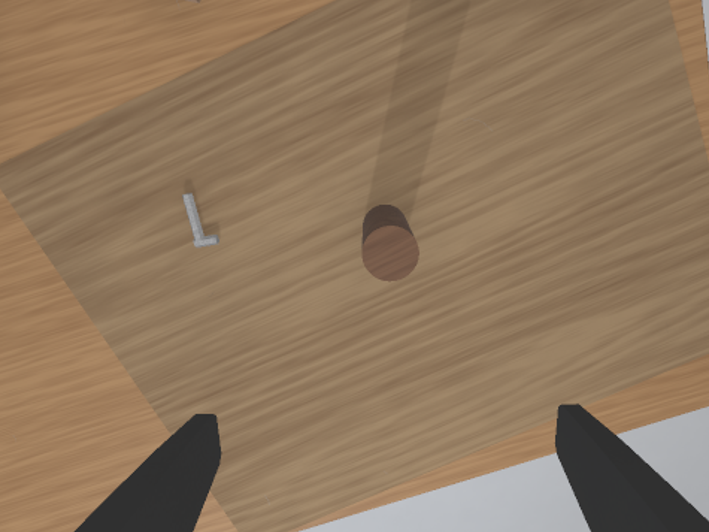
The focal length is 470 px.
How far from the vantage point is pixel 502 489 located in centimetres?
115.0

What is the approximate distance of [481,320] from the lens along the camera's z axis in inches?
12.62

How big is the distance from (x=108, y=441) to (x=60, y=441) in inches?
1.27

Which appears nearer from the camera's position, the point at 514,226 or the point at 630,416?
the point at 514,226

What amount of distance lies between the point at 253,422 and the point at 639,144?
322 mm

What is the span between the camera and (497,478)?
3.747ft

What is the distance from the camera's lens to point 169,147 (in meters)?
0.295

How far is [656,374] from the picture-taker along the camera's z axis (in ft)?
1.078

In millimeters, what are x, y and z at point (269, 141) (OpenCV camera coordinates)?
(-50, -76, 292)

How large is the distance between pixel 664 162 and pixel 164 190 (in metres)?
0.317

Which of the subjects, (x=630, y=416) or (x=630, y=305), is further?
(x=630, y=416)

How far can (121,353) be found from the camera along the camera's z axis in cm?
33.3

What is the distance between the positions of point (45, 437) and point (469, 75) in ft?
1.232

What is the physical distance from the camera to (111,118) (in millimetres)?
292

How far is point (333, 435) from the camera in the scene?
1.140 ft

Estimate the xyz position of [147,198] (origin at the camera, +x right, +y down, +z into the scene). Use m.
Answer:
(-0.126, -0.042, 0.304)

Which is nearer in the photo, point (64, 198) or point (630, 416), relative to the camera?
point (64, 198)
